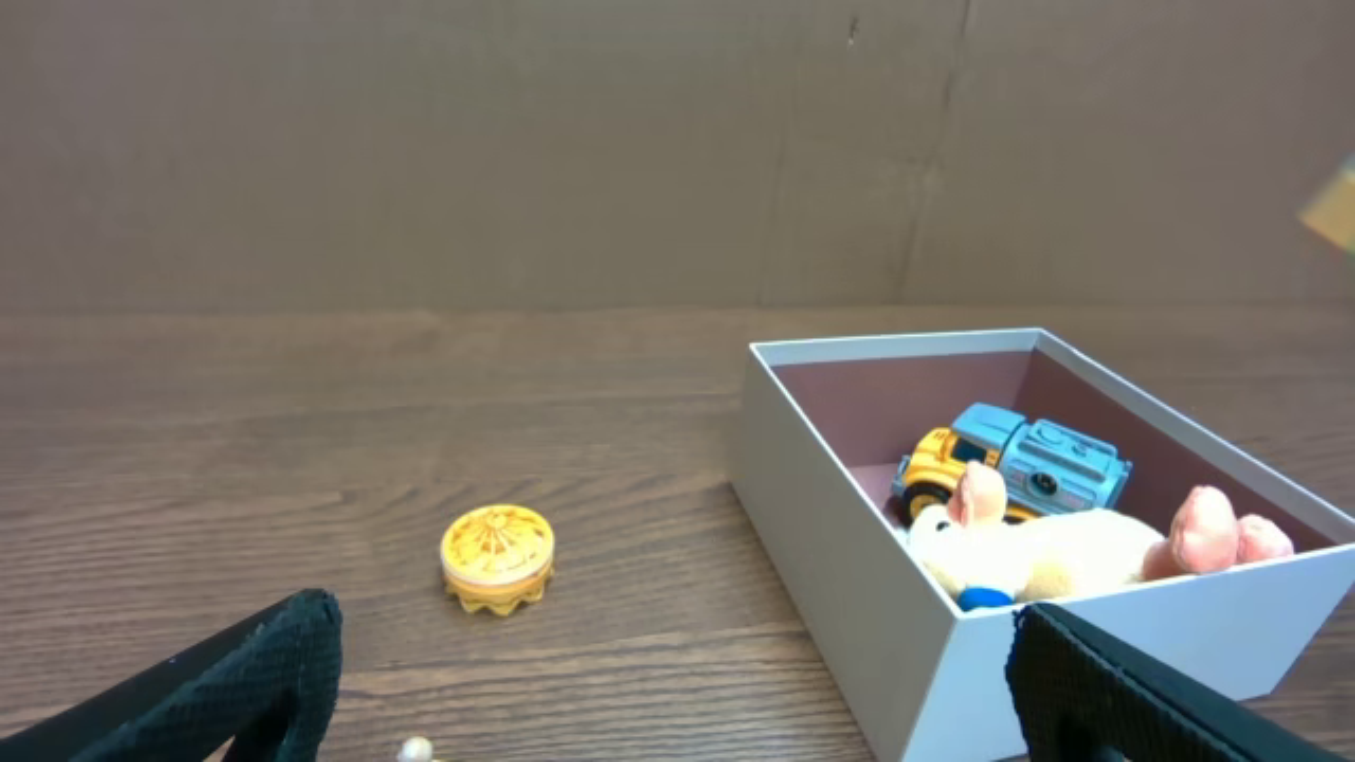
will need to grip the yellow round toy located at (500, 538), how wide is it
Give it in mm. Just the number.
50
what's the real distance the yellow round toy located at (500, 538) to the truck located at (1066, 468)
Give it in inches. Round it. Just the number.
11
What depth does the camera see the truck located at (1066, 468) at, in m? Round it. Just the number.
0.33
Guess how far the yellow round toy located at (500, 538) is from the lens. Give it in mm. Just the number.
318
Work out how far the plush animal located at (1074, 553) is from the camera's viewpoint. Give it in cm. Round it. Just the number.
29
